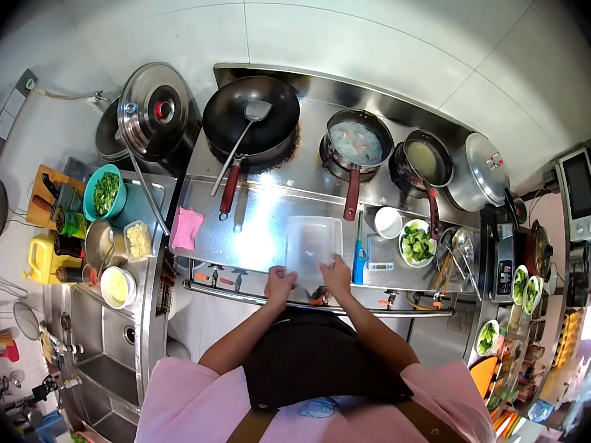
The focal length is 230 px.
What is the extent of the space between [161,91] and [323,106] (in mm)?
679

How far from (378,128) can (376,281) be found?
0.57 m

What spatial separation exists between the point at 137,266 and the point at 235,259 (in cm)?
38.6

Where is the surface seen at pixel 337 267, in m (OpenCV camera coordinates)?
(0.112, 0.123, 0.594)

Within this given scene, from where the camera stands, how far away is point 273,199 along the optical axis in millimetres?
785

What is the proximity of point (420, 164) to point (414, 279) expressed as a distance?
1.494 ft

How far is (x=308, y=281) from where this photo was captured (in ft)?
4.66

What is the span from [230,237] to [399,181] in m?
0.65

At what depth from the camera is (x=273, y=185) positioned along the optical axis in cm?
77.8

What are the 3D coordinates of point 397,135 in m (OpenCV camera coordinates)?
(0.461, -0.393, 0.907)

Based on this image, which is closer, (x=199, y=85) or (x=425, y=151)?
(x=425, y=151)

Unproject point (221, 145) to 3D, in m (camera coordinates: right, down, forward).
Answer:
(-0.243, -0.249, 0.688)

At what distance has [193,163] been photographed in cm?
76.8

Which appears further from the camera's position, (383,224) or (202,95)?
(202,95)

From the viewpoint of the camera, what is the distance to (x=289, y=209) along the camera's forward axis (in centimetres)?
79.5

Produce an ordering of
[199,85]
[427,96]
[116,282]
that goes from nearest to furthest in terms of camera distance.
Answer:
[116,282], [427,96], [199,85]

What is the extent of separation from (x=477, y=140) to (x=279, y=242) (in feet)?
2.87

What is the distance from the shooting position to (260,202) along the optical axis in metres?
0.78

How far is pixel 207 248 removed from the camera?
75.6cm

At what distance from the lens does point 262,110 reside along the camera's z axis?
0.79m

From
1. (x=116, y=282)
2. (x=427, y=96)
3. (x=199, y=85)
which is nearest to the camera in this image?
(x=116, y=282)

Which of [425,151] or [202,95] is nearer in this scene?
[425,151]

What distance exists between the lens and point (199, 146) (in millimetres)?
771
